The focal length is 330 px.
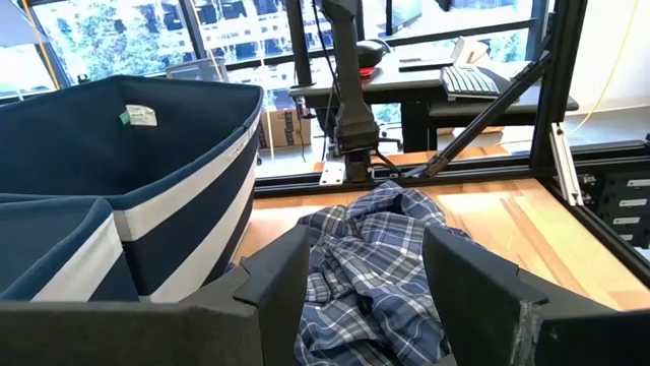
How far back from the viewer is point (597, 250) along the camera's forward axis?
1.554ft

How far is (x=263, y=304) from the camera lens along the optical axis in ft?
0.208

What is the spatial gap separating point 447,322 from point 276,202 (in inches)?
24.85

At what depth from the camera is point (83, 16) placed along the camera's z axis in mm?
2817

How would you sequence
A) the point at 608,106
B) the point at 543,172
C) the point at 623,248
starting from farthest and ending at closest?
the point at 608,106 > the point at 543,172 > the point at 623,248

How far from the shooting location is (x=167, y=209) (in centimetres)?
25.9

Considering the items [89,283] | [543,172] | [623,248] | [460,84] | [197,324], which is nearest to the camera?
[197,324]

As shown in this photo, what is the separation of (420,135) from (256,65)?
7.950ft

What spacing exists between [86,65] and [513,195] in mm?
3661

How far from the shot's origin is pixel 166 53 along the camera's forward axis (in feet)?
9.711

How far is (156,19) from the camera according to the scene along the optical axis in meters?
2.848

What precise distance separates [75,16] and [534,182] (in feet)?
12.073

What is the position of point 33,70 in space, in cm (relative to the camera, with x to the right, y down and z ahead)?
(-261.5, -102.7, 288.7)

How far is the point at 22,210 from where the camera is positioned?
190 millimetres

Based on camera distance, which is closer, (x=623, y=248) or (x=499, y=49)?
(x=623, y=248)

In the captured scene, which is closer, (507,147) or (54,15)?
(507,147)

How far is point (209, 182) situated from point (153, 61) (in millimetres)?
3250

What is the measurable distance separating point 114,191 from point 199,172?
1.145ft

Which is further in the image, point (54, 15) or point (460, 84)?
point (54, 15)

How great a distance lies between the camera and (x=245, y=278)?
70 mm

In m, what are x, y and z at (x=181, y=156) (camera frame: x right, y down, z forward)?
(-0.262, -0.054, 0.586)

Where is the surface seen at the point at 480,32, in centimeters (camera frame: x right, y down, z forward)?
(121.0, -122.0, 257.8)

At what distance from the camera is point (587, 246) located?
48.2 cm
